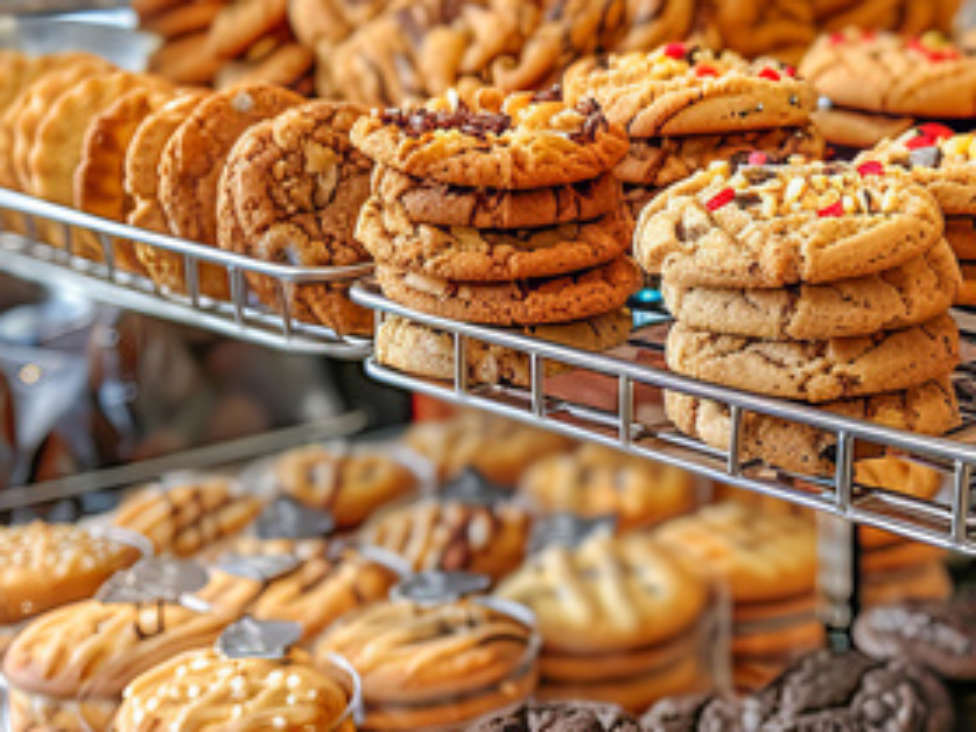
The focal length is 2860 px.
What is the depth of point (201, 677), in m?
1.019
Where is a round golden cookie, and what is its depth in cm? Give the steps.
Location: (785, 225)
Edge pixels: (634, 236), (939, 218)
Size in pixels = sqrt((939 - 634)^2 + (236 - 218)^2) = 306 px
Physical size: about 8.3 cm
Depth = focal length * physical size / size in pixels = 2860 * 8.3 / 306 = 77.6 cm
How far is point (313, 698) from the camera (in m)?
1.007
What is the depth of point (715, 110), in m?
0.900
